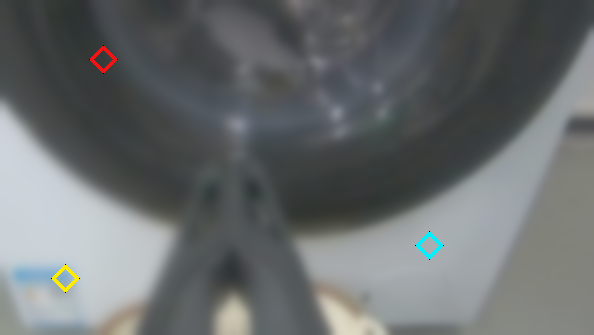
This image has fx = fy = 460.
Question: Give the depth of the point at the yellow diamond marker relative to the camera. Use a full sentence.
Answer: The image puts the point at the yellow diamond marker at a depth of 21.0 inches.

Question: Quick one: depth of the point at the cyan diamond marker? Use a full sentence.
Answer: The camera sees the point at the cyan diamond marker at a depth of 22.2 inches.

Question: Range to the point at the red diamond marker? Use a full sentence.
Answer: From where the picture was taken, the point at the red diamond marker is about 15.3 inches away.

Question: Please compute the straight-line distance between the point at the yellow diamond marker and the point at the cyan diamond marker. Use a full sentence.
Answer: From the point at the yellow diamond marker to the point at the cyan diamond marker it is 17.3 inches.

